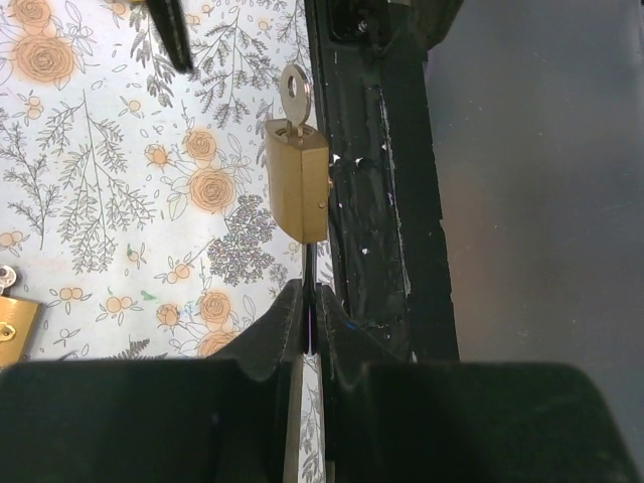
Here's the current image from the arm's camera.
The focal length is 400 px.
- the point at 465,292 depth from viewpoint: 17 inches
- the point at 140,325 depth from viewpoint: 13 inches
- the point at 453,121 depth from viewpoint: 18 inches
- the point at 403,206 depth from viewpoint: 16 inches
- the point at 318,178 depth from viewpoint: 4 inches
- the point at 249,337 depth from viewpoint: 4 inches
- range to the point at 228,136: 14 inches
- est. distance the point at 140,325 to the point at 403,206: 11 inches
